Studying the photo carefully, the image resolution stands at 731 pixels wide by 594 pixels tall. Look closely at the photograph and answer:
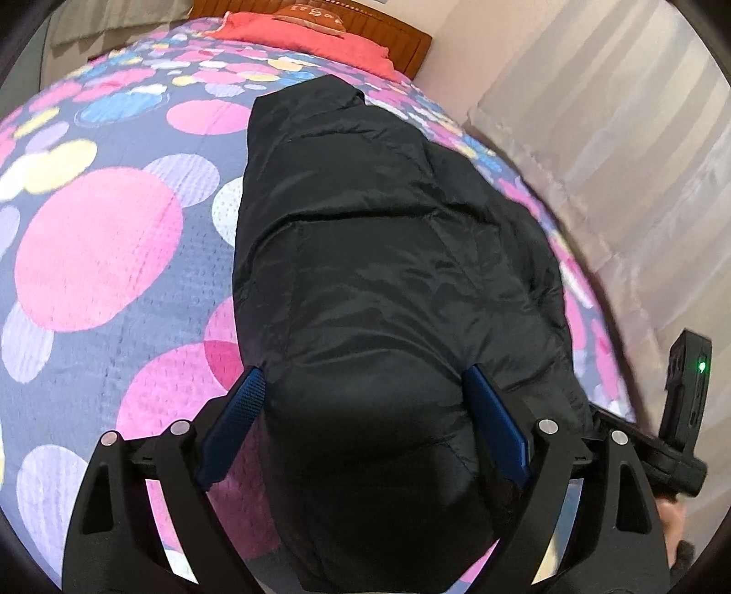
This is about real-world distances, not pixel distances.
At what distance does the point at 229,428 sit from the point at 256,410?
23 millimetres

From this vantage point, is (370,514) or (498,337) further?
(498,337)

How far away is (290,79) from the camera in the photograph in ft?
1.591

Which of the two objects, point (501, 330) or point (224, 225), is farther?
point (224, 225)

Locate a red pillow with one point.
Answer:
(310, 34)

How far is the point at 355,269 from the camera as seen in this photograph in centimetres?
12.5

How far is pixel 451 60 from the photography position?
3.418 ft

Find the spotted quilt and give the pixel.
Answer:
(100, 246)

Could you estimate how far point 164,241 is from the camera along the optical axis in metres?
0.167

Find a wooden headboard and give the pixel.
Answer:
(406,41)

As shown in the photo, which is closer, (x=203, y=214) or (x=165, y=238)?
(x=165, y=238)

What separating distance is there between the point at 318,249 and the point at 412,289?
0.048 metres

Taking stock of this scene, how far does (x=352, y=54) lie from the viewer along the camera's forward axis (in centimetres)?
91.2

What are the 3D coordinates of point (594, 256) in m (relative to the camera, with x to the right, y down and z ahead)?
(0.551, -0.095, 0.511)

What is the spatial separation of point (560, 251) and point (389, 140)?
0.573 meters

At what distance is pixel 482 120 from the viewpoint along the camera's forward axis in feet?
2.708

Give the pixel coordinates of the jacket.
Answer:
[388,255]

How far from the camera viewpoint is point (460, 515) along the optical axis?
3.04 inches

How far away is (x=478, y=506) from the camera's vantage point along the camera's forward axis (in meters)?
0.079

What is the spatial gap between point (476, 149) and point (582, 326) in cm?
63.2

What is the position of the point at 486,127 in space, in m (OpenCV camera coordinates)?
(0.435, -0.604, 0.815)
